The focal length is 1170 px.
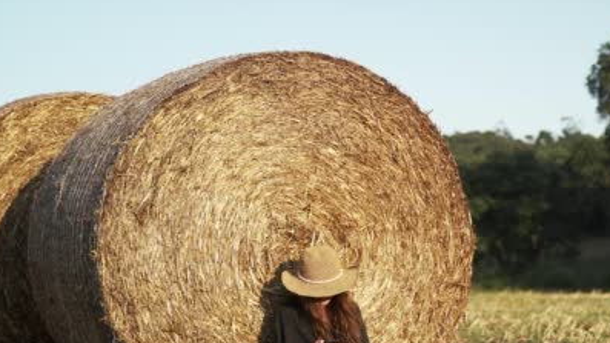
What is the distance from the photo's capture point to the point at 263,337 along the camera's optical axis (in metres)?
7.60

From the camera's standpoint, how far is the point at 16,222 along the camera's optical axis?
29.5 ft

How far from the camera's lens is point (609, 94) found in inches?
1872

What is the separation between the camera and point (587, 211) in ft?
164

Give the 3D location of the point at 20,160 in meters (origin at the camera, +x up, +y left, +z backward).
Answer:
(0.08, 2.18, -9.12)

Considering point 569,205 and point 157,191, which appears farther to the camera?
point 569,205

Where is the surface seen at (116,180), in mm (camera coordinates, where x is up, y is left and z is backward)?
(-56, 1120, -7002)

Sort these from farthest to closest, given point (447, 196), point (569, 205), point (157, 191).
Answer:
1. point (569, 205)
2. point (447, 196)
3. point (157, 191)

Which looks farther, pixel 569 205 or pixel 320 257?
pixel 569 205

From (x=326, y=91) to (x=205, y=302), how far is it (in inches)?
67.6

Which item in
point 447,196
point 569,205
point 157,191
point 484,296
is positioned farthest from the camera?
point 569,205

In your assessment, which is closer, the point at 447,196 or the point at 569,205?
the point at 447,196

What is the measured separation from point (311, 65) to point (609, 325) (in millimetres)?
5713

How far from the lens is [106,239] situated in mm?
6924

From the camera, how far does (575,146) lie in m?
48.3

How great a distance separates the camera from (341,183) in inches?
319

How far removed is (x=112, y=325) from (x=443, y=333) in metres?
2.67

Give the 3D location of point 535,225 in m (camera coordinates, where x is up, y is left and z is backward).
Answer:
(-1.96, -8.40, -42.30)

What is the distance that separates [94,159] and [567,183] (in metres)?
40.2

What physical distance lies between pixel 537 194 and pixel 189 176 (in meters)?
37.0

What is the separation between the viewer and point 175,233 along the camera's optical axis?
723 centimetres

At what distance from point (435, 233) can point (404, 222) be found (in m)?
0.28

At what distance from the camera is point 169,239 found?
284 inches
